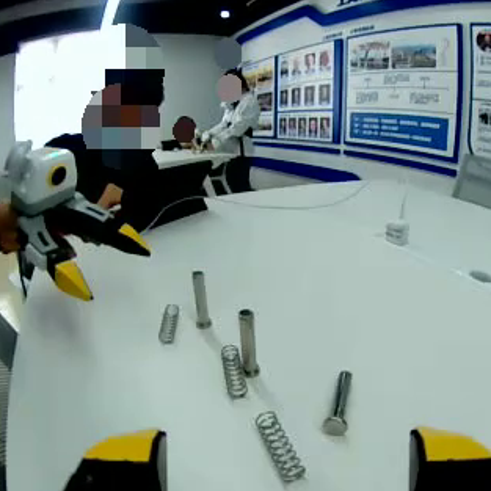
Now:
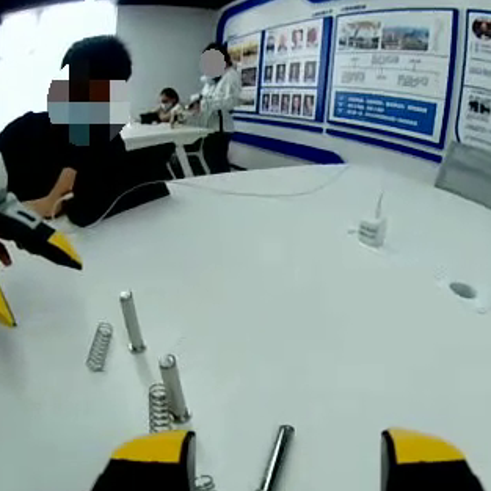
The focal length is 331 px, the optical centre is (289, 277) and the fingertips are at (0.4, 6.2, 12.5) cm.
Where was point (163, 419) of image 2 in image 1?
[237, 375]
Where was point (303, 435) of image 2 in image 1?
[358, 381]
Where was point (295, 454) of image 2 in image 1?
[353, 396]
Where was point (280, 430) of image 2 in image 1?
[341, 374]
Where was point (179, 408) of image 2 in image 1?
[251, 364]
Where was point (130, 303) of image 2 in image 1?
[201, 280]
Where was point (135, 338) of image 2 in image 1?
[203, 314]
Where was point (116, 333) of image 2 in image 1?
[184, 312]
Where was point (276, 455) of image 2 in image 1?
[343, 391]
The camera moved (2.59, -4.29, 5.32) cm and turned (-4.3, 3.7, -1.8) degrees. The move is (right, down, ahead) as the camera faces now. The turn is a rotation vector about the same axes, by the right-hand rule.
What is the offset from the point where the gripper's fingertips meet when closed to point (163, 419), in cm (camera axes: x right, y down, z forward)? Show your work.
Match in image 1: (237, 375)
Lens distortion: too large to triangulate
Estimated depth ≈ 21.1 cm
Right of the camera ≈ -9.0 cm
Down from the camera ≈ 10.2 cm
From the fingertips = (right, down, depth) - fingertips = (-9.0, 10.2, 21.1) - (0.4, 6.2, 12.5) = (-9.4, 4.0, 8.6) cm
Would closing now pinch that exact spot? no
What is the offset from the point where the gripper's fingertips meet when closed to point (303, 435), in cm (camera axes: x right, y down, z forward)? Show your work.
Match in image 1: (358, 381)
Lens distortion: too large to triangulate
Estimated depth ≈ 21.2 cm
Right of the camera ≈ 1.0 cm
Down from the camera ≈ 11.0 cm
From the fingertips = (right, down, depth) - fingertips = (1.0, 11.0, 21.2) - (0.4, 6.2, 12.5) = (0.6, 4.8, 8.7) cm
Would closing now pinch that exact spot? no
